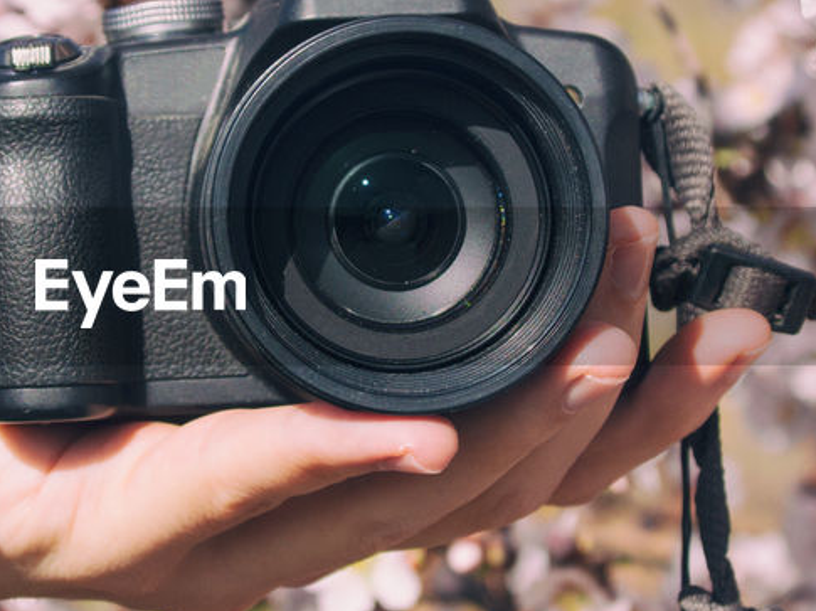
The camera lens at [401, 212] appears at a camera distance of 32.6 cm.
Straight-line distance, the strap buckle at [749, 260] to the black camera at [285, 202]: 8.4 cm.
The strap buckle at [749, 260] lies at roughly 33.0 cm from the camera.
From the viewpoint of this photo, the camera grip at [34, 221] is 32.7 cm away.
